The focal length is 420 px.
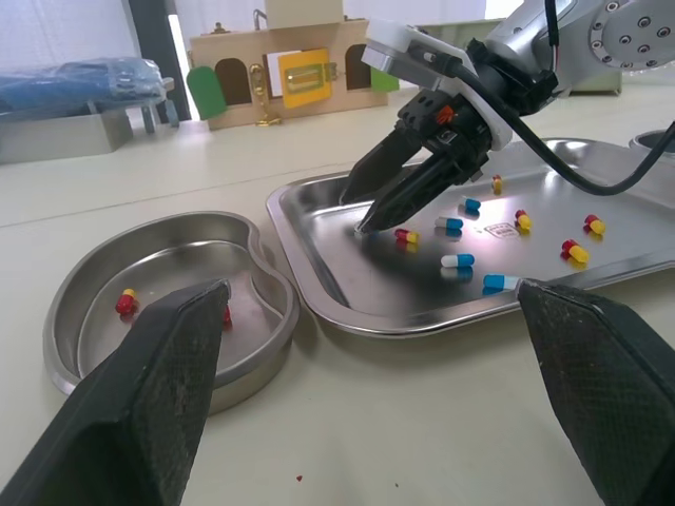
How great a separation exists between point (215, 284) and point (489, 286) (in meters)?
0.171

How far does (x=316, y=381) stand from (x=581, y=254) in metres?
0.176

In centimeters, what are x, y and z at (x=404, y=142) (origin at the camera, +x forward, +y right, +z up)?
(29.0, 4.4, 7.5)

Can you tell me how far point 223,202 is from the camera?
0.388 m

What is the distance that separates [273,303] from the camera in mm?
221

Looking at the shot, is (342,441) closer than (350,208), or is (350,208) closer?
(342,441)

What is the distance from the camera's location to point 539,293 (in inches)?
3.71

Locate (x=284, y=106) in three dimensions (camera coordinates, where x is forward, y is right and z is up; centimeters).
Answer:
(68.8, -9.3, 23.7)

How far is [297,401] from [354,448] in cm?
3.3

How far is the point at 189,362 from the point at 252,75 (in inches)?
26.17

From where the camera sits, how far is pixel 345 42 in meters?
0.677

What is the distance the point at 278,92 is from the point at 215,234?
17.55 inches

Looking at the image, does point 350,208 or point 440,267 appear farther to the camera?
point 350,208

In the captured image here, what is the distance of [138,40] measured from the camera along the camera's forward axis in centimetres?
80.9

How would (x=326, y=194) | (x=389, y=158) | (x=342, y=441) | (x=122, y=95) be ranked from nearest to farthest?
1. (x=342, y=441)
2. (x=389, y=158)
3. (x=326, y=194)
4. (x=122, y=95)

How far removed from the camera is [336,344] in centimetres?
20.3

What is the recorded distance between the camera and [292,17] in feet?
2.005

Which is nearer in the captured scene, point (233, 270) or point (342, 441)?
point (342, 441)

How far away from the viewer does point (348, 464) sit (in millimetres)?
150

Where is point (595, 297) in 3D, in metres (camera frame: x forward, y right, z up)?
(0.079, 0.049, -0.009)

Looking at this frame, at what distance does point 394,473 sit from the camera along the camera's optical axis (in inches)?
5.72

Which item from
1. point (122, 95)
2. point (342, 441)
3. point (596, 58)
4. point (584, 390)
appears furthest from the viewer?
point (122, 95)

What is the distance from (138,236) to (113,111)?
1.323 ft
